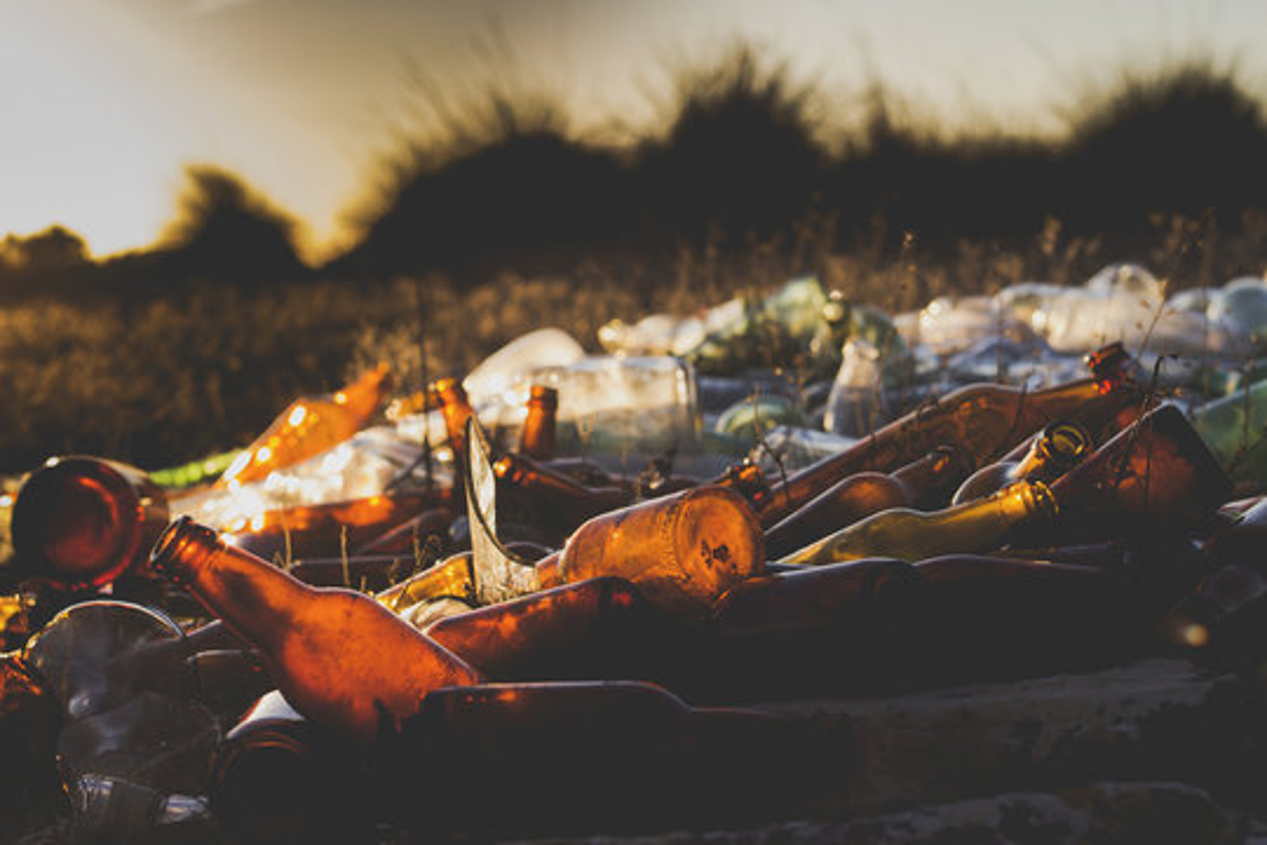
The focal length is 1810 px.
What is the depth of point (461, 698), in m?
0.78
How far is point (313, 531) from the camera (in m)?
1.25
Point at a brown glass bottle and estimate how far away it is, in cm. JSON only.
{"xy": [970, 428], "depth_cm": 112.3}
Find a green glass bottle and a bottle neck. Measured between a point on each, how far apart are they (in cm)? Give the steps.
Green glass bottle: at (934, 529), depth ≈ 91.6 cm
Bottle neck: at (228, 580), depth ≈ 85.5 cm
Offset across the image ≈ 34.5 cm
Depth offset = 91.6 − 85.5 = 6.1 cm
Distance = √(offset across the image² + depth offset²) = √(34.5² + 6.1²) = 35.0 cm
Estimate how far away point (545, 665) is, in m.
0.84
